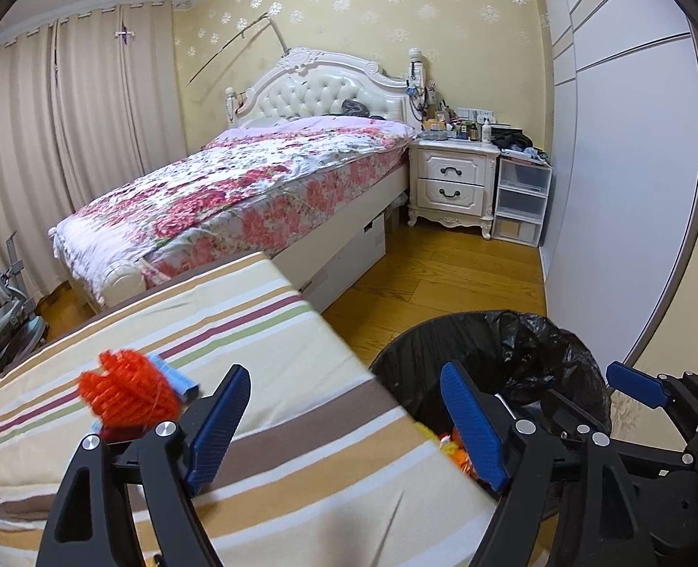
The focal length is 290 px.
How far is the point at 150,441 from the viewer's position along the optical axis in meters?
0.06

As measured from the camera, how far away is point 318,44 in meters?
1.73

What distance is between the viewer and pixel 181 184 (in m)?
0.88

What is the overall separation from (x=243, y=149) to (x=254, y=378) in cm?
162.8

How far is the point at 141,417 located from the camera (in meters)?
0.14

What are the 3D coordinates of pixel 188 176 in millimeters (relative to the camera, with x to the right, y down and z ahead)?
(-625, -423, 969)

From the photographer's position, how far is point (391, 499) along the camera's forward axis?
127 mm

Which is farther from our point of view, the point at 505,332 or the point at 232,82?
the point at 232,82

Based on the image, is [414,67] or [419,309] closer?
[419,309]

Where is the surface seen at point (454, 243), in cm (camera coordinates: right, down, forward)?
(61.9, -23.6, 162.7)

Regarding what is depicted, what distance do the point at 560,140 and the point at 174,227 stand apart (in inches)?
66.38

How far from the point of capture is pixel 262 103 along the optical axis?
7.096 feet

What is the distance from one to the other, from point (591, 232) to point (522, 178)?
2.942ft

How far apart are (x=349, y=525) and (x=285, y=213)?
796 millimetres

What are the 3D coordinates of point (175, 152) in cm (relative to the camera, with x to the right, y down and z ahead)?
(-181.2, -139.4, 245.7)

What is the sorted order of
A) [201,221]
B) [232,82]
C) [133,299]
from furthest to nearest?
[232,82], [201,221], [133,299]

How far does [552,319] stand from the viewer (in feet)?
3.14

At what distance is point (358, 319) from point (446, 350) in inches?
33.58

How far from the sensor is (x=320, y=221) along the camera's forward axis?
3.227ft

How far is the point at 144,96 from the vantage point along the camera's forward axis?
1885 mm

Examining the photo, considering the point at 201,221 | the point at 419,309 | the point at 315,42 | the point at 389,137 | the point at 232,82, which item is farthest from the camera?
the point at 232,82

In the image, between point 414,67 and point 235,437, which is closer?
point 235,437

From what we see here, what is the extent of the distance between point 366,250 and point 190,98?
279.1 cm
